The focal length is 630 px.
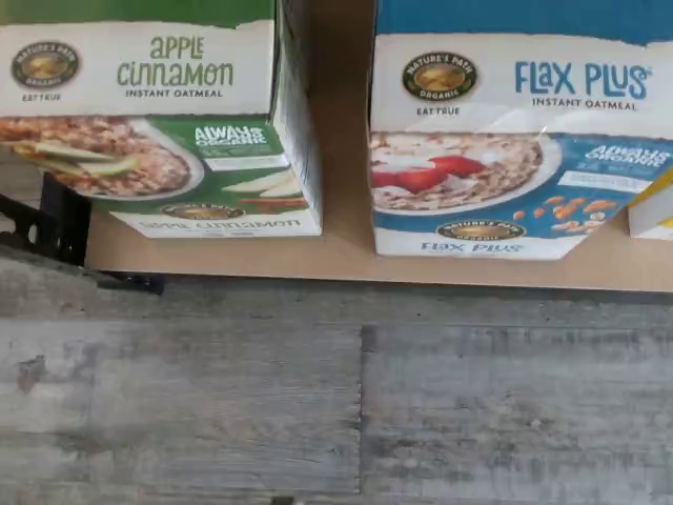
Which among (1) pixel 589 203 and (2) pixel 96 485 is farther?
(2) pixel 96 485

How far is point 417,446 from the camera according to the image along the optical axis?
0.50m

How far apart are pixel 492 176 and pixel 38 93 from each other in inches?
7.81

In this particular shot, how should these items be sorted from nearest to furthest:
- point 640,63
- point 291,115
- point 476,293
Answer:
point 640,63, point 291,115, point 476,293

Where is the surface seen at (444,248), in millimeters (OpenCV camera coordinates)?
(63, -10, 403)

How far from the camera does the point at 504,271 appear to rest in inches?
17.46

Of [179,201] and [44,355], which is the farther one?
[44,355]

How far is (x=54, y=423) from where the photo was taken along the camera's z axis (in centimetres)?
53.1

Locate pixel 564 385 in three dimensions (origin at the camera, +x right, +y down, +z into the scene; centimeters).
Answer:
(17.2, 9.5, 50.1)

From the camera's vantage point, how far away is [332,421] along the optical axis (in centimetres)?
51.2

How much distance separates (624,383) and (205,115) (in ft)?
1.30

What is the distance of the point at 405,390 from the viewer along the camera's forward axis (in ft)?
1.68

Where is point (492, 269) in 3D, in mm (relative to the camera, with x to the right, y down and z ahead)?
(103, 4, 443)

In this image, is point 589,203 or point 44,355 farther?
point 44,355

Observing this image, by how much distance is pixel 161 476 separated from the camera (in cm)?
51.8

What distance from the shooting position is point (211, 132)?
262 millimetres

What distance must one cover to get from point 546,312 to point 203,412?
29.0 centimetres

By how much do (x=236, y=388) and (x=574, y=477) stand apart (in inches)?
10.83

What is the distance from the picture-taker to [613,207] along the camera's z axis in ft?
1.03

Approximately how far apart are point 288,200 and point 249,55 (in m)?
0.11

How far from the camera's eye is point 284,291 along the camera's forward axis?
0.53 meters

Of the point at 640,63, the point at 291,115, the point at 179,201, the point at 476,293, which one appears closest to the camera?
the point at 640,63

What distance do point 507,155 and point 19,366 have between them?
1.505 ft
